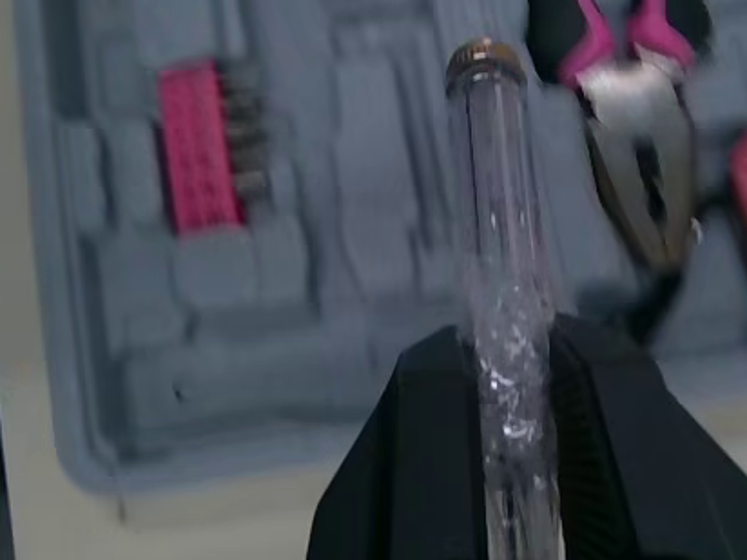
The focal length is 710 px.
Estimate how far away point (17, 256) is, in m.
0.201
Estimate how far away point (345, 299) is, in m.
0.186
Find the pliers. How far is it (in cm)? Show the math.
Pixel: (640, 136)
Edge pixels: (533, 60), (710, 38)
Span in the image = sqrt((710 - 533)^2 + (60 - 38)^2) = 178 px
Actual span ≈ 4.8 cm
Distance = focal length * actual span / span in the image = 710 * 4.8 / 178 = 19.1 cm
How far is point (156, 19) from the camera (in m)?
0.192
